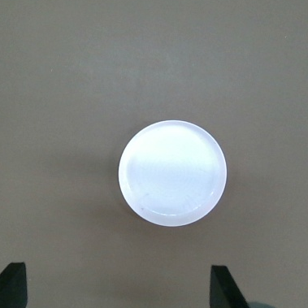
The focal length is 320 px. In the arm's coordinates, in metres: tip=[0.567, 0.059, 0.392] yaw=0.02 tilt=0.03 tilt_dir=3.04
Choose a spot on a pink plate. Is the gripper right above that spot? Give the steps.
Pink plate: at (172, 171)
Where the gripper would land: (140, 167)
Error right in the picture ~ 0.056 m
Error up in the picture ~ -0.008 m
Picture right, in the arm's axes = (cos(yaw), sin(yaw)) = (cos(0.02), sin(0.02)) = (1.000, 0.020)
Picture up, in the arm's axes = (-sin(yaw), cos(yaw)) = (-0.020, 1.000)
Move = error right * picture right + error up * picture up = 0.056 * (1.000, 0.020) + (-0.008) * (-0.020, 1.000) = (0.056, -0.007) m
New position = tip + move = (0.567, 0.059) + (0.056, -0.007) = (0.623, 0.052) m
Length of the move = sqrt(0.056**2 + (-0.007)**2) = 0.056 m
Lined up (within 0.02 m)? 0.056 >= 0.02, so no
